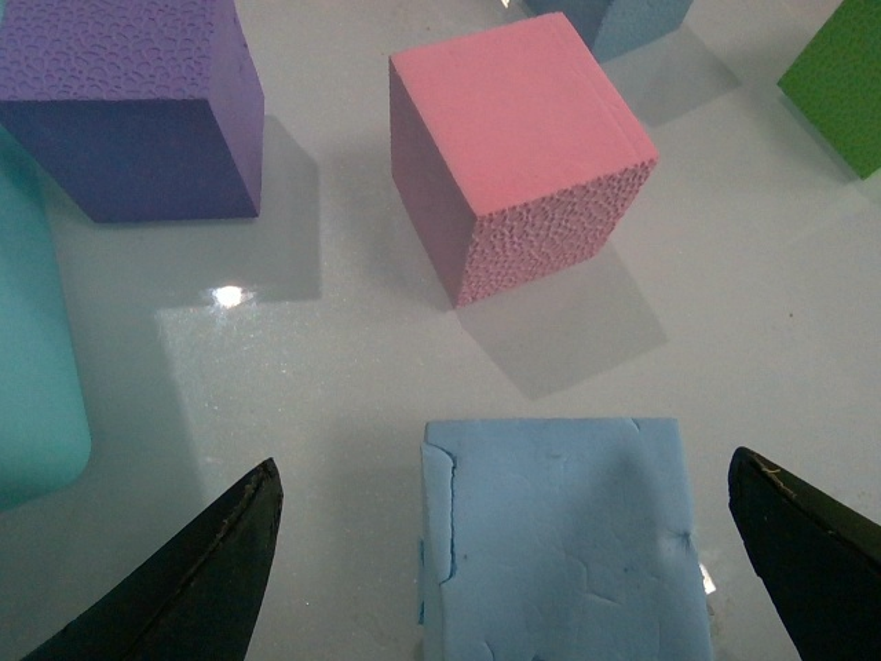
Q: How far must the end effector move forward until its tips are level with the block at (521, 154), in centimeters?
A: 7.8 cm along the approach axis.
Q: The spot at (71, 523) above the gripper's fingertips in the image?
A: No.
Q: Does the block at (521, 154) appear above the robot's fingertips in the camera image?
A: Yes.
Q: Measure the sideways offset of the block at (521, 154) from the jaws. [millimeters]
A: My estimate is 13 mm right.
